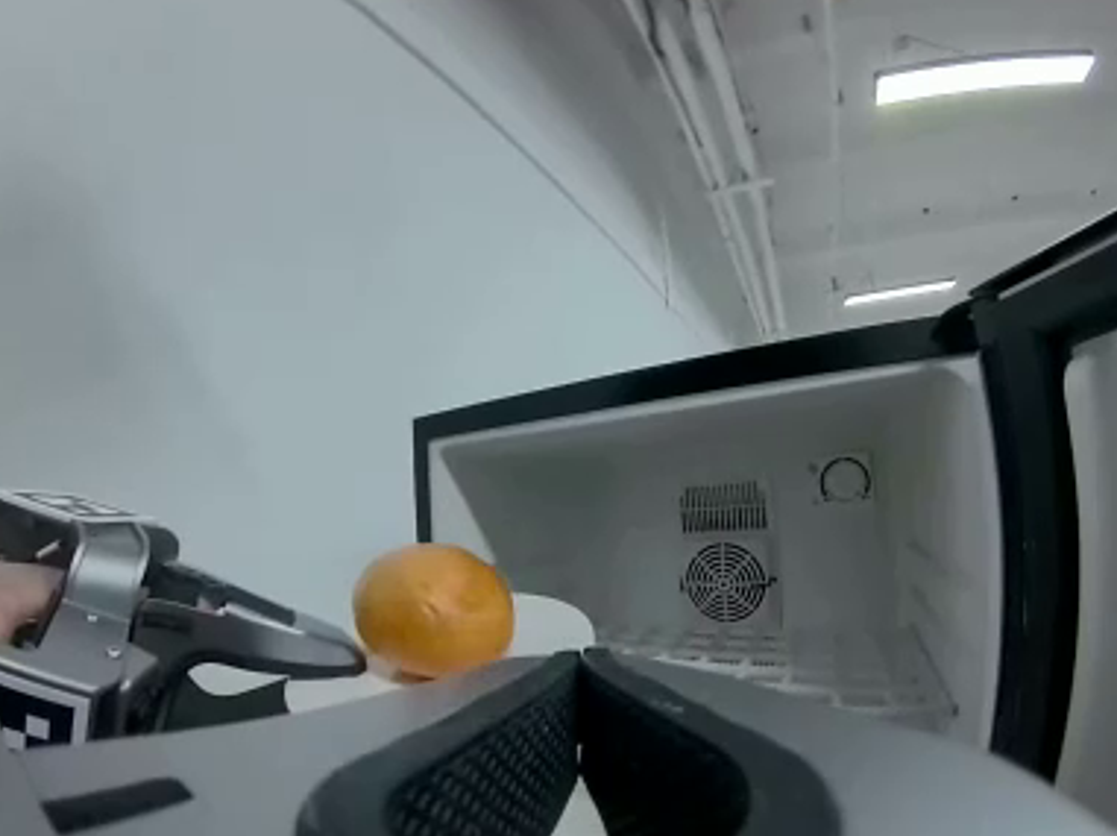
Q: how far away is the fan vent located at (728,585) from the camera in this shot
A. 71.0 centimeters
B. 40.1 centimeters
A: B. 40.1 centimeters
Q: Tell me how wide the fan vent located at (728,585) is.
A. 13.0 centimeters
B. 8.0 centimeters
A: B. 8.0 centimeters
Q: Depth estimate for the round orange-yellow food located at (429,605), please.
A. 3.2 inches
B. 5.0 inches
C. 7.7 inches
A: C. 7.7 inches
